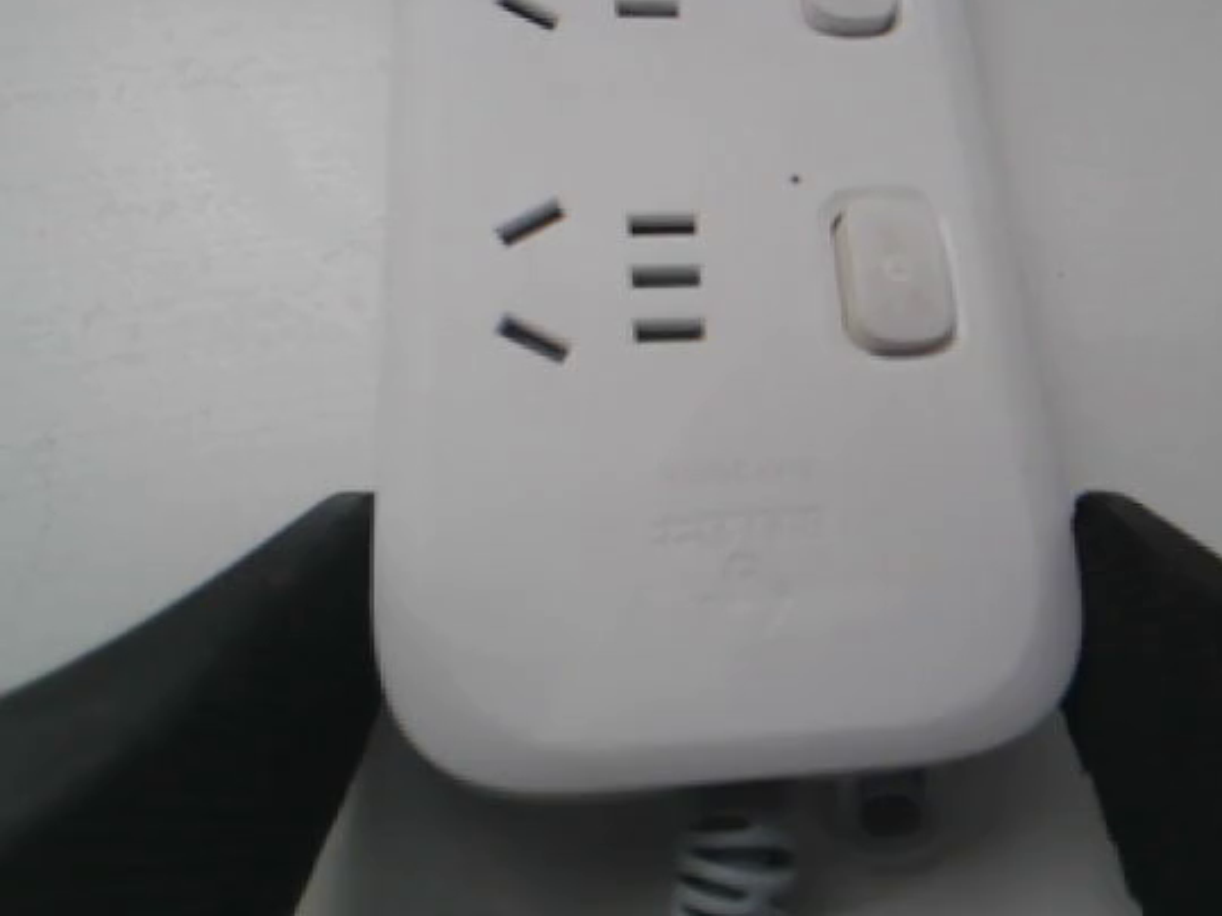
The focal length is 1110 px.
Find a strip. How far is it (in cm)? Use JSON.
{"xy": [706, 397], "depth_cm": 11.9}
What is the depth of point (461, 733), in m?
0.107
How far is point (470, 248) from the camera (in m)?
0.123
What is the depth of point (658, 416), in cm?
11.8
